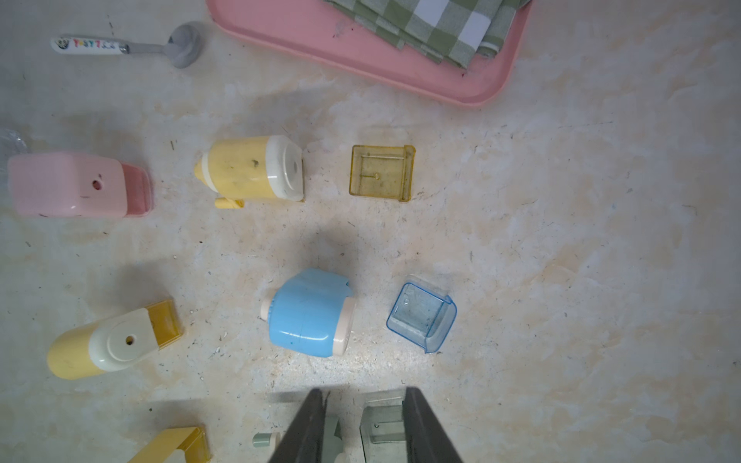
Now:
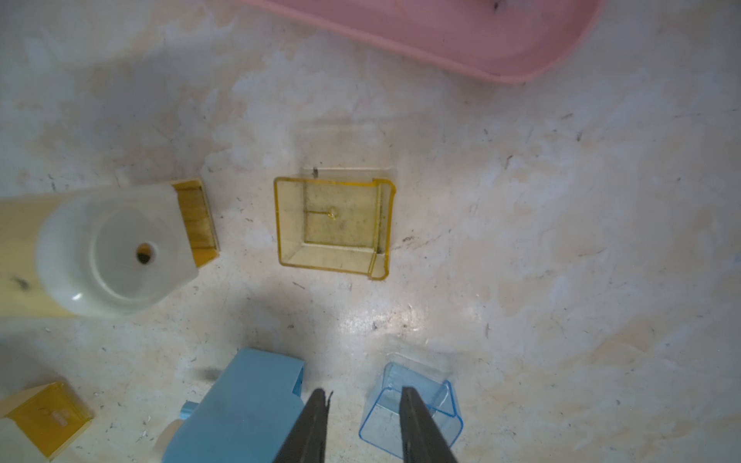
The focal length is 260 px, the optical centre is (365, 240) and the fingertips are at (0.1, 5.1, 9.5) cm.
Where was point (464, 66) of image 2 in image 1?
[449, 98]
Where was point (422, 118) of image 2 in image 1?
[428, 125]
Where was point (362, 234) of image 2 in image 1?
[393, 189]
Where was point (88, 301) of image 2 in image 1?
[278, 180]
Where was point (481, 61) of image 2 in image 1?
[457, 98]
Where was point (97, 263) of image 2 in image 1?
[285, 161]
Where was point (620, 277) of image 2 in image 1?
[549, 219]
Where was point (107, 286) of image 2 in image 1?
[286, 175]
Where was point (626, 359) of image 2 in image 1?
[564, 278]
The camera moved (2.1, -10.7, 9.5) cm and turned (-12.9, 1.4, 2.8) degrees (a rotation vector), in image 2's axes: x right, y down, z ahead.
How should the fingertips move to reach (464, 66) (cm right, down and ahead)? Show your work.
Match in image 1: (449, 98)
Lens distortion: small, but non-square pixels can throw off triangulation
Depth by eye ≈ 11.8 cm
Right of the camera ≈ 4.5 cm
Down from the camera ≈ -7.4 cm
Offset = (right, down, depth) − fingertips = (4.5, -7.4, 11.8) − (0.1, 5.1, 9.5) = (4.4, -12.5, 2.3) cm
Would the fingertips close on that exact spot? no
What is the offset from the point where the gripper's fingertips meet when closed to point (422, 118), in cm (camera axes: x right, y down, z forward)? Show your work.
Match in image 1: (428, 125)
Lens distortion: small, but non-square pixels can throw off triangulation
Depth by eye ≈ 13.9 cm
Right of the camera ≈ 3.0 cm
Down from the camera ≈ -6.1 cm
Offset = (right, down, depth) − fingertips = (3.0, -6.1, 13.9) − (0.1, 5.1, 9.5) = (2.9, -11.2, 4.4) cm
Would the fingertips close on that exact spot? no
